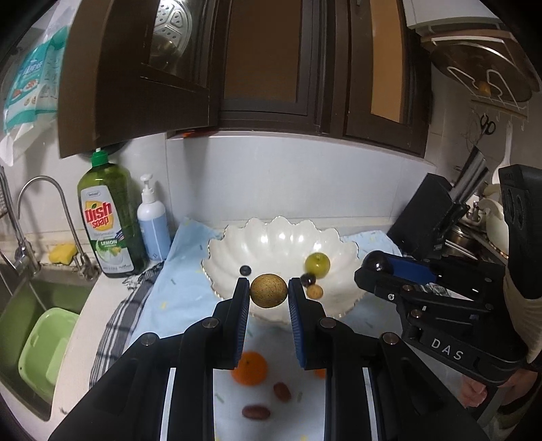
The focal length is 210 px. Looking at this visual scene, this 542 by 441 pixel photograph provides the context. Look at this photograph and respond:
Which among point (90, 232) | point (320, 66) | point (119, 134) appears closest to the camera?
point (119, 134)

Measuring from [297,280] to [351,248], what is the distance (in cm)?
30.2

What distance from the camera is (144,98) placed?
138 millimetres

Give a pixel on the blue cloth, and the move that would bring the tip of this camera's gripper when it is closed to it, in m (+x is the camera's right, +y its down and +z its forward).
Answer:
(176,292), offset (-0.162, 0.074, 0.201)

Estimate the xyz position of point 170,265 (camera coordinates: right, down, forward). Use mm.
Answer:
(-198, 71, 384)

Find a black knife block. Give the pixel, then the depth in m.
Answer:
[427,217], 0.388 m

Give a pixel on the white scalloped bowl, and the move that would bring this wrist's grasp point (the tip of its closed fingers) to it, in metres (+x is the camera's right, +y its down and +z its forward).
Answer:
(268, 237), offset (-0.001, -0.019, 0.320)

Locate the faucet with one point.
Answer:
(69, 217)

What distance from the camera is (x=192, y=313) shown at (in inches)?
11.61

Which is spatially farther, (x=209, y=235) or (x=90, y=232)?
(x=209, y=235)

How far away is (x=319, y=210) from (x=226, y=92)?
15.28 inches

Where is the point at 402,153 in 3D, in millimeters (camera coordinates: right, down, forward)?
(397, -227, 494)

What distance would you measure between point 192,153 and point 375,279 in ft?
1.24

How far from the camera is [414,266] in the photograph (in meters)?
0.14

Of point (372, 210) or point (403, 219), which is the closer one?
point (403, 219)

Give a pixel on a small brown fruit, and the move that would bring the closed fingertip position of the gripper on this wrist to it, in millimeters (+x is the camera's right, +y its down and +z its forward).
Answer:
[315,291], offset (77, 65, 195)

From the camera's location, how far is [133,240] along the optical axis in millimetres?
338

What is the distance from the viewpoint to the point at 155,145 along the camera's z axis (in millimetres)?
344

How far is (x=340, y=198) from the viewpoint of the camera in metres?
0.49

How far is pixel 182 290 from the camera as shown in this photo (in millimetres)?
340

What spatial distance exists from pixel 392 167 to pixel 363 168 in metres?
0.10

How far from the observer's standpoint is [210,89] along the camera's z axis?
12.12 inches

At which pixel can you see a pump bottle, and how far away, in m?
(153, 224), 0.349 m
